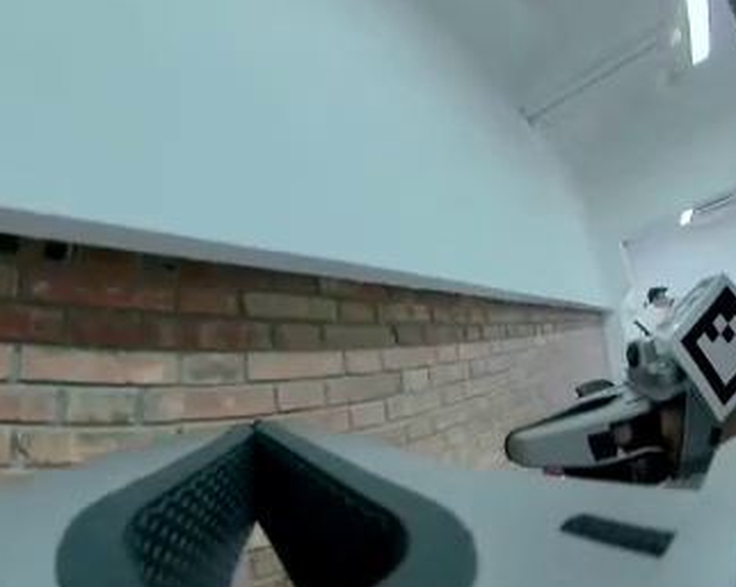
Estimate how far from the lens the surface at (515, 446) is.
A: 113 millimetres
B: 353 millimetres
C: 166 millimetres
D: 242 millimetres
Answer:
D
Estimate how far from the lens the surface at (58, 432) is.
A: 222 millimetres
B: 333 millimetres
Answer:
B
Estimate how far from the lens the surface at (211, 362) is.
A: 1624 millimetres
B: 531 millimetres
C: 1119 millimetres
D: 771 millimetres
Answer:
B
Estimate how far from the lens the surface at (556, 67) is.
A: 5173 millimetres
B: 2508 millimetres
C: 1216 millimetres
D: 10669 millimetres
Answer:
B
Estimate how far from the lens the surface at (33, 373) is.
A: 320 millimetres
B: 155 millimetres
Answer:
A
Estimate how far from the lens the surface at (1, 252) is.
A: 1362 millimetres
B: 301 millimetres
C: 641 millimetres
Answer:
B
distance from the surface at (556, 67) to the surface at (51, 163)?
A: 2087 millimetres
B: 3419 millimetres
Answer:
B
What's the depth of the surface at (51, 163) in this frame?
A: 386 millimetres
B: 268 millimetres
C: 129 millimetres
D: 186 millimetres
Answer:
B
